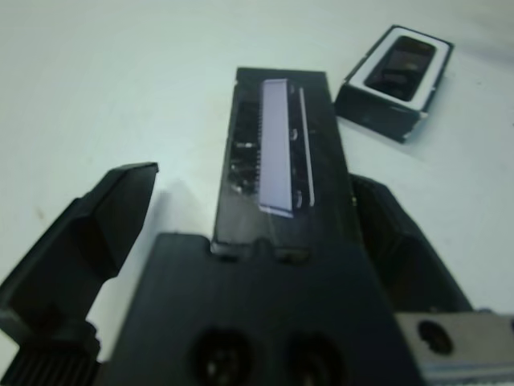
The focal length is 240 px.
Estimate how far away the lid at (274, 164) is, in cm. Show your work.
Actual size ≈ 5.3 cm
Edges: (224, 162), (346, 167)
Apparent size = √((346 − 224)² + (167 − 162)²) = 122 px
Distance = focal length × actual size ÷ apparent size = 240 × 5.3 ÷ 122 = 10.4 cm
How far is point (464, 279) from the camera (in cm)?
10.3
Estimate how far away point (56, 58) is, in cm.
19.8
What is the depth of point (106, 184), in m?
0.084
